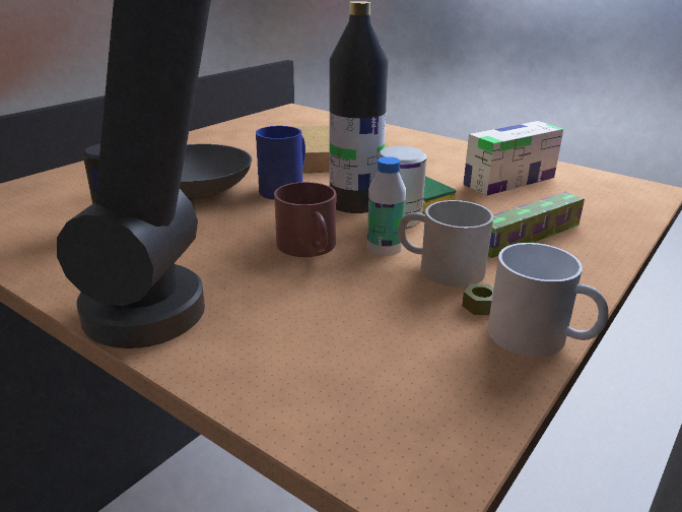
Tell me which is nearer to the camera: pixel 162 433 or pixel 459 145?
pixel 459 145

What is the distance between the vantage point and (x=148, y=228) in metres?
0.601

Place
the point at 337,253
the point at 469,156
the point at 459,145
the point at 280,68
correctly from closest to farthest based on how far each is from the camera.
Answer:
the point at 337,253
the point at 469,156
the point at 459,145
the point at 280,68

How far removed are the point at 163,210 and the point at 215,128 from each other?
2.651ft

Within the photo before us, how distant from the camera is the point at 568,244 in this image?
34.23 inches

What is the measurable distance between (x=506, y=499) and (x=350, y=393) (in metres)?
1.121

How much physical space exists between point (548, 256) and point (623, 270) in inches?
8.20

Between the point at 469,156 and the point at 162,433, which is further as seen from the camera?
the point at 162,433

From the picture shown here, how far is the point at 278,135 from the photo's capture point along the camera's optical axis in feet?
3.365

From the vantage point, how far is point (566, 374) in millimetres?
606

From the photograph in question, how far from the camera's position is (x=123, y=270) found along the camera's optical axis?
602 millimetres

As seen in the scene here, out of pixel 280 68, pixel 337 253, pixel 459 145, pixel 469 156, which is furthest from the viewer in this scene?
pixel 280 68

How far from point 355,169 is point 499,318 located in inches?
14.97

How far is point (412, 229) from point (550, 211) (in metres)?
0.205

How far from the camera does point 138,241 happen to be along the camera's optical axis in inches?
22.92

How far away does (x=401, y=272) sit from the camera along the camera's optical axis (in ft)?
2.592

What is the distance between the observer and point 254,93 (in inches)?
57.92

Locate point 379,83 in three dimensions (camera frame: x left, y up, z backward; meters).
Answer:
(-0.056, 0.254, -0.873)

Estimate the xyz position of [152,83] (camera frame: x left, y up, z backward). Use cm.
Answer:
(16.5, 15.1, -52.6)

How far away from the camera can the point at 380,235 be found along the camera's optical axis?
2.685ft

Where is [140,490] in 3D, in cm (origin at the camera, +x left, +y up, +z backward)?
(50.9, -59.5, -152.6)

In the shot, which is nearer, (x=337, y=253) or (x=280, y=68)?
(x=337, y=253)

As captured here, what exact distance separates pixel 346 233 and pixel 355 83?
0.218m
